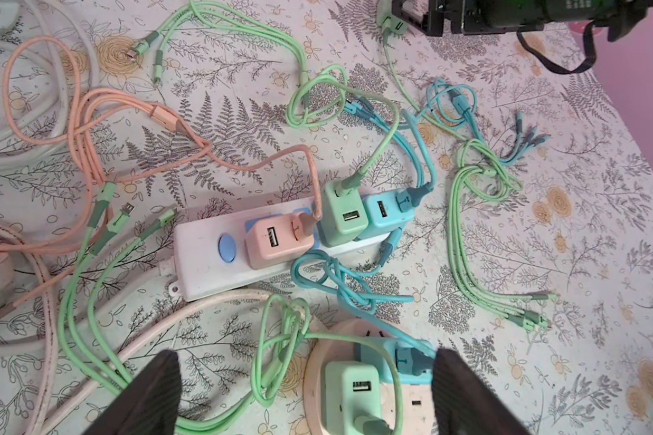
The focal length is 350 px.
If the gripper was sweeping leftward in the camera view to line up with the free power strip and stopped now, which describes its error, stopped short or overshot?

Stopped short.

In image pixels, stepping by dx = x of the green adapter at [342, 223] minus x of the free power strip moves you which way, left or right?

Right.

